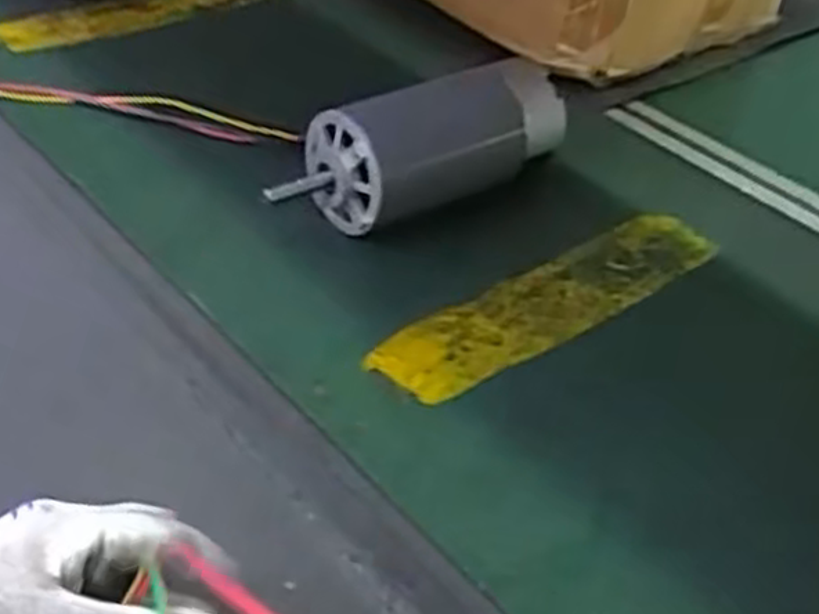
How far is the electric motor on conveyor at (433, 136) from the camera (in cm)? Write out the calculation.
Edge pixels: (267, 200), (556, 89)
Real span ≈ 21.2 cm
Apparent span = √((556 - 267)² + (200 - 89)²) = 310 px
Focal length ≈ 1010 px
Distance from the camera = focal length × real span / apparent span = 1010 × 21.2 / 310 = 69.1 cm
